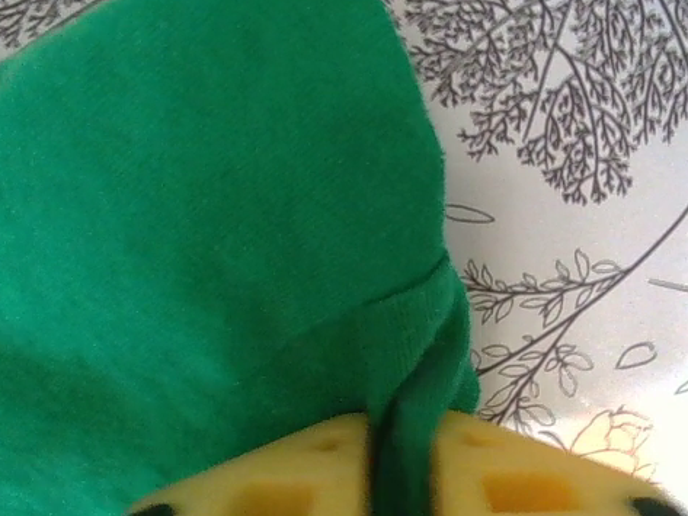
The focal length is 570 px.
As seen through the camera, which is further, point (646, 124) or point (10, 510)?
point (10, 510)

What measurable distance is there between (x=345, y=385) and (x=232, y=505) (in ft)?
0.09

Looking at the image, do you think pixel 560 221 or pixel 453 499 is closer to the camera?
pixel 453 499

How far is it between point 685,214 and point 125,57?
0.300 feet

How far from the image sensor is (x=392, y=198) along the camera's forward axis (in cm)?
8.7

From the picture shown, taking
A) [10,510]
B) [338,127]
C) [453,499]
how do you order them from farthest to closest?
[10,510]
[338,127]
[453,499]

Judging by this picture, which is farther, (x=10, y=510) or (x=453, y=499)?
(x=10, y=510)

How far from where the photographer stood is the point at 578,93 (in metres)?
0.09

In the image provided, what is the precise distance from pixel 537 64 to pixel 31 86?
78mm

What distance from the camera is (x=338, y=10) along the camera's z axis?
0.08 metres

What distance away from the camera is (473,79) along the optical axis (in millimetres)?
88

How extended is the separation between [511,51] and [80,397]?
92 mm

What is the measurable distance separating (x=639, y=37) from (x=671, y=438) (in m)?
0.07

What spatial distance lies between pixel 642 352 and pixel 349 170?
59 mm

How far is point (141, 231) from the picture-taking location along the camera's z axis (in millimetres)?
90

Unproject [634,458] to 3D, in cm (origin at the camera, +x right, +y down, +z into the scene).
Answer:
(5.2, 3.6, 9.9)

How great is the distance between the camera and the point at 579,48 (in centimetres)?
8.6

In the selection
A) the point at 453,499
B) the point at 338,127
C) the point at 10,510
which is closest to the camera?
the point at 453,499

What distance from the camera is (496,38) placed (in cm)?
8.7

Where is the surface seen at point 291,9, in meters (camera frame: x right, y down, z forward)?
(-0.008, -0.037, 0.083)

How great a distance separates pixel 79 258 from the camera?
0.09 meters

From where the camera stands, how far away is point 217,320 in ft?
0.30

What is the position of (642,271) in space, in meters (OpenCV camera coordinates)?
(0.050, 0.002, 0.092)
